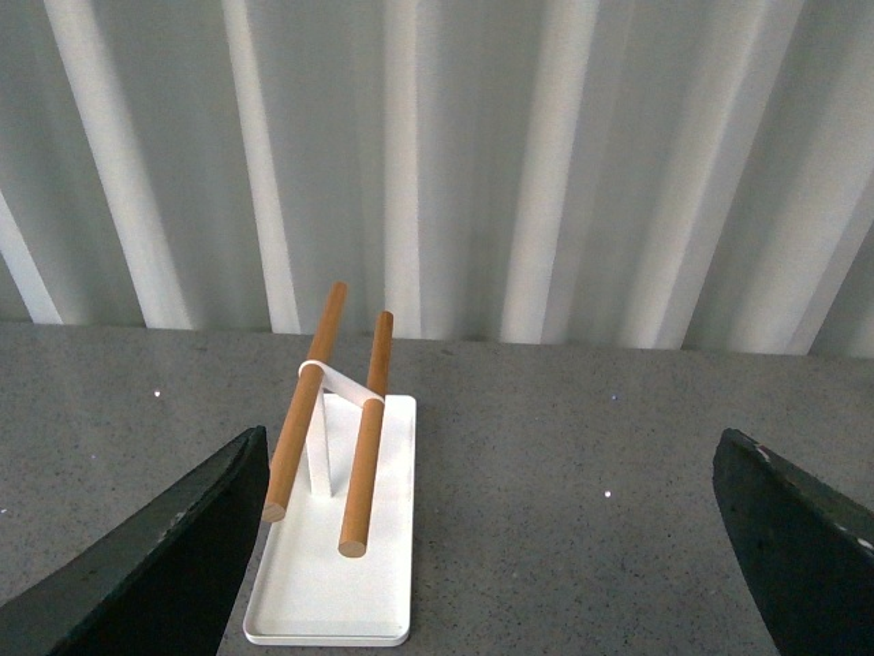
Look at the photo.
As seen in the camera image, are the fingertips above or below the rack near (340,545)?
In the camera image, the fingertips are above the rack near (340,545).

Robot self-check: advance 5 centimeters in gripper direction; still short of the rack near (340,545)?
Yes

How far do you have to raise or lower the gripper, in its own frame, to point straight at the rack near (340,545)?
Go 17.0 centimeters down.

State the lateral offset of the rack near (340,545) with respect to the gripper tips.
I'd say 5.9 centimeters left.

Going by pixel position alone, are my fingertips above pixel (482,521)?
Yes.

